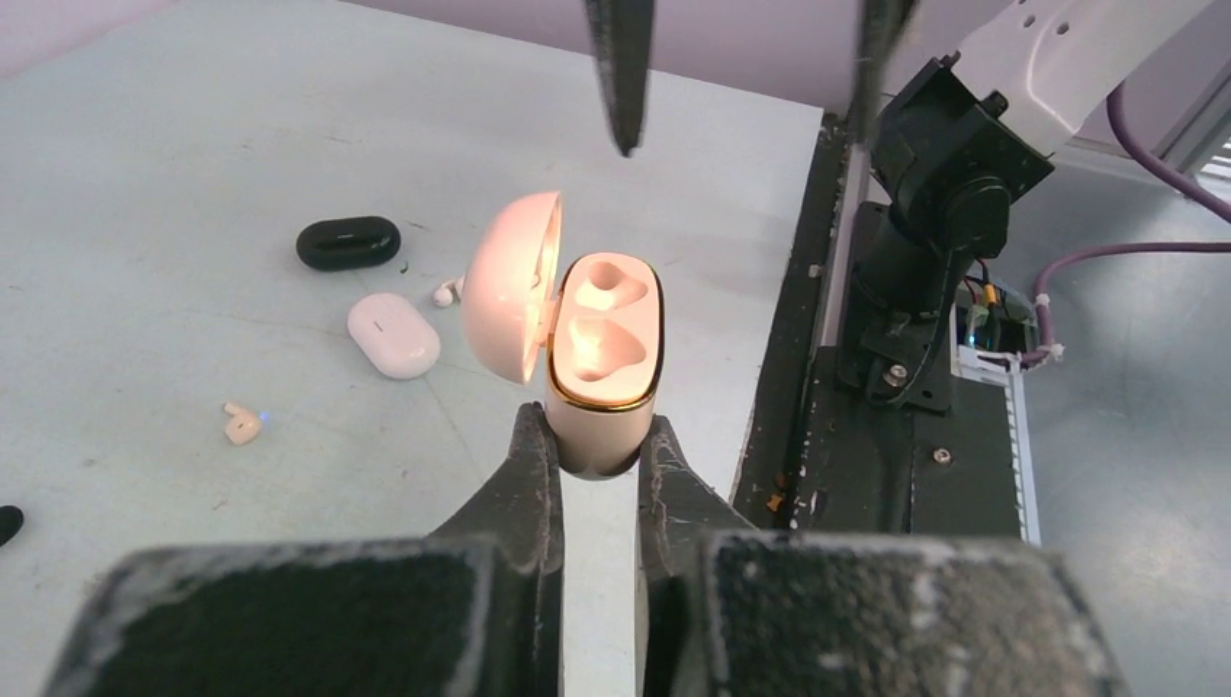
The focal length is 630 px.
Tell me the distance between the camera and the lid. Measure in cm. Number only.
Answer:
11.1
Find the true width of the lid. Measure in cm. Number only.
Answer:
1.6
